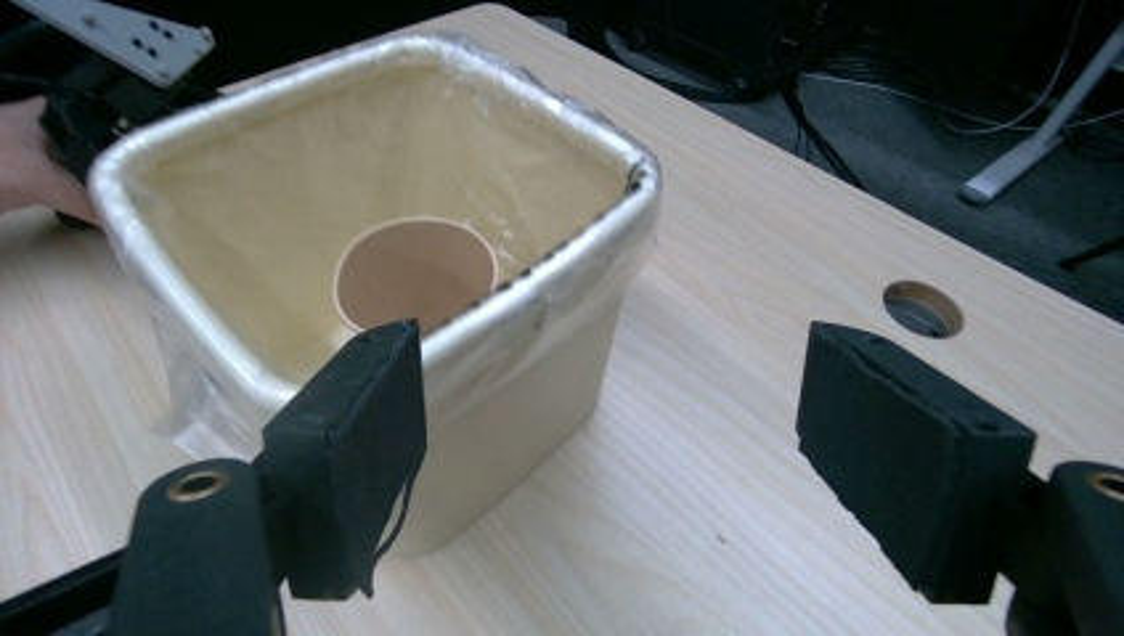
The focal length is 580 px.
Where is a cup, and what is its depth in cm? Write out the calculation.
Position in the image: (414, 268)
Endpoints: (335, 275), (494, 275)
Span in pixels = 494 - 335 = 159 px
True span ~ 6.9 cm
Distance from the camera = focal length * true span / span in pixels = 580 * 6.9 / 159 = 25.2 cm
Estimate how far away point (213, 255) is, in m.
0.248
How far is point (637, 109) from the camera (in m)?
0.502
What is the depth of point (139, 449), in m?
0.290
